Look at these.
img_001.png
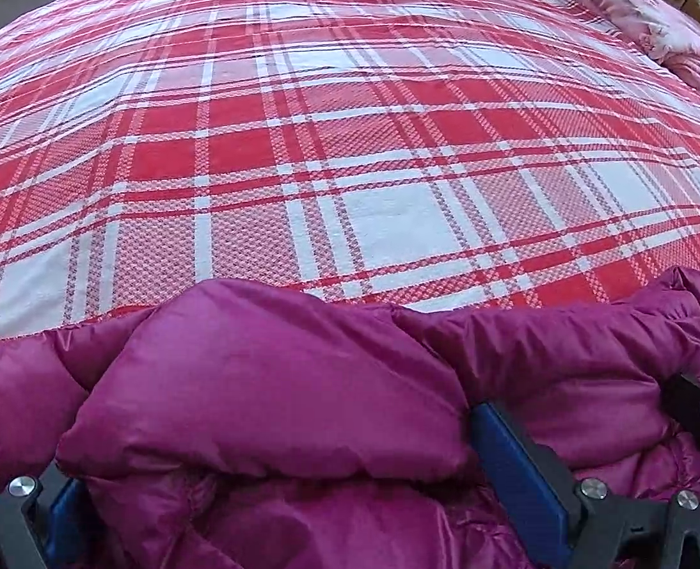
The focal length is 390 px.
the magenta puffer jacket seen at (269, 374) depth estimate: 81 mm
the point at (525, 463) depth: 79 mm
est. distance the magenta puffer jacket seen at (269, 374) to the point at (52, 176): 186 mm
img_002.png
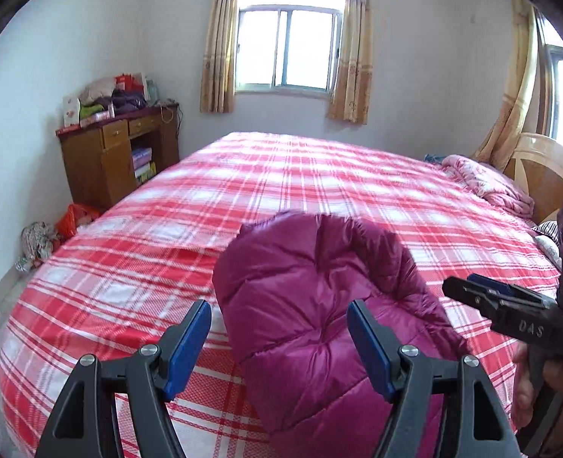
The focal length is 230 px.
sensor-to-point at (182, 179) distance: 637 mm
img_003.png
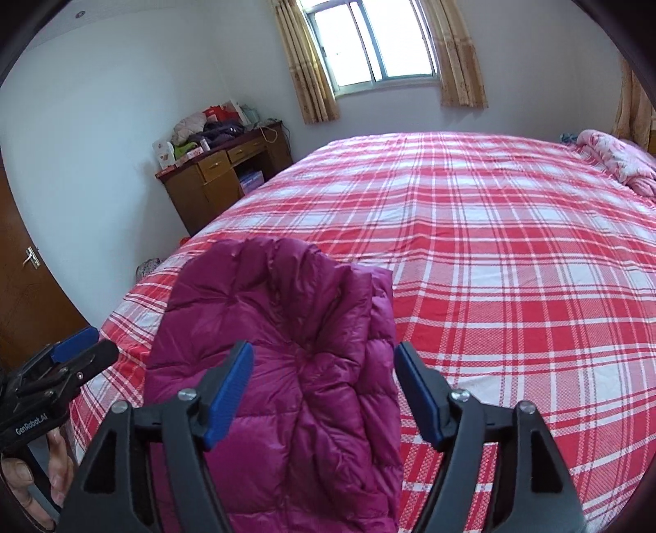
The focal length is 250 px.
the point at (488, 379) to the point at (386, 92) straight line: 2237 mm
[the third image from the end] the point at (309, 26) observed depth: 309 mm
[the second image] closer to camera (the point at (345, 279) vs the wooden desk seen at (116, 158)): the point at (345, 279)
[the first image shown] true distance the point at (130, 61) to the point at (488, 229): 307 mm
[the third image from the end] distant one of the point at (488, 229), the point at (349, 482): the point at (488, 229)
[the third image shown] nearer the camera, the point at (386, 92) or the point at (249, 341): the point at (249, 341)
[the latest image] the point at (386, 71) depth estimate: 1534 mm
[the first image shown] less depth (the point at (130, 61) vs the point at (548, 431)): the point at (548, 431)
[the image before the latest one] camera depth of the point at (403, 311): 205 mm
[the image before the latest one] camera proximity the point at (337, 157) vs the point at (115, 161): the point at (337, 157)
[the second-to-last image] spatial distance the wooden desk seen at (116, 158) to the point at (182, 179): 1209 mm
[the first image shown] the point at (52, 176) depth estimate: 166 mm
